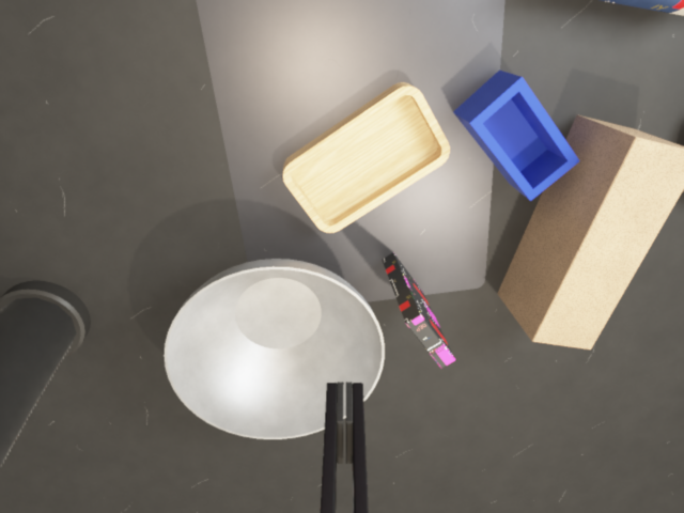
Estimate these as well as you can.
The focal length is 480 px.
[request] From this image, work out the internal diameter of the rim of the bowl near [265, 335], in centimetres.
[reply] 20.6
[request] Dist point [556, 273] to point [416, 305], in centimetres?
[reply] 14.7
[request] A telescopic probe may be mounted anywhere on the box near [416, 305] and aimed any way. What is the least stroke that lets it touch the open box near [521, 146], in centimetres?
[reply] 13.7
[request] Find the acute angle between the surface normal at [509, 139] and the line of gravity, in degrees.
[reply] 0
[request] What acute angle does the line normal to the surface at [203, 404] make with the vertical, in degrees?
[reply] 77
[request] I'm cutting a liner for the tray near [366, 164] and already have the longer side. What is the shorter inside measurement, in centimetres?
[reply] 6.9
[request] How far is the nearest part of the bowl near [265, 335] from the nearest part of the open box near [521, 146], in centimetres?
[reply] 17.5
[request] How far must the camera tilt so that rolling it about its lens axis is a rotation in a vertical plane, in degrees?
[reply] 62
